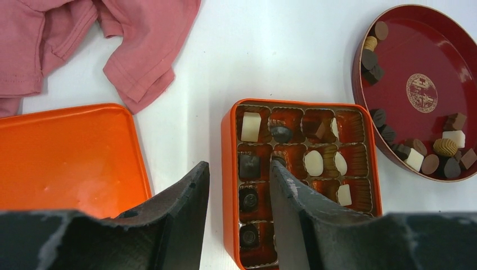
From the camera's perspective, should a hand pushing the orange lid @ (72, 165) sideways toward the gripper start on its left or right side?
Options: right | left
Answer: left
Which of right or left would make the claim 'the orange lid @ (72, 165) isn't on the gripper's ___' the truth, judging by the camera view?
Options: right | left
Answer: right
